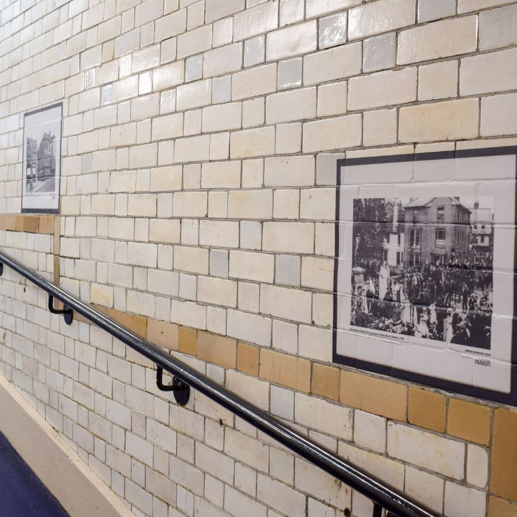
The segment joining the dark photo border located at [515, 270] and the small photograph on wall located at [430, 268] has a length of 0.19 m.
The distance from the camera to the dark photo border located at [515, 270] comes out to 1.22 m.
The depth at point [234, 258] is 1.78 m.
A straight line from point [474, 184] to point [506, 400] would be 0.43 m long.
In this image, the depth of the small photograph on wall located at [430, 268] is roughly 1.35 m.
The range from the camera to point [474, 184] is 1.27 m.
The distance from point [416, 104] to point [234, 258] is 0.71 m.
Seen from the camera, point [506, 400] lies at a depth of 1.23 m.
